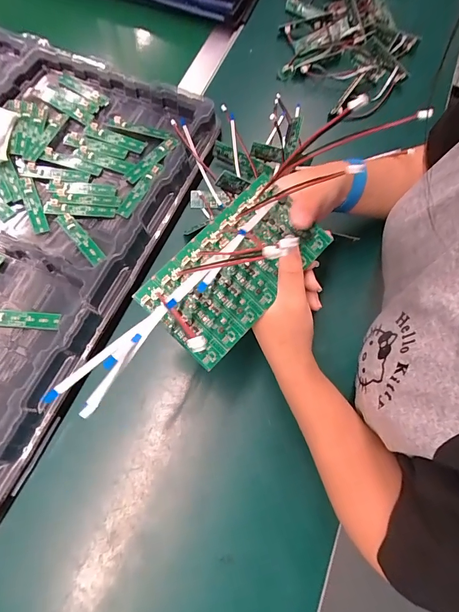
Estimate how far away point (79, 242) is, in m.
0.41
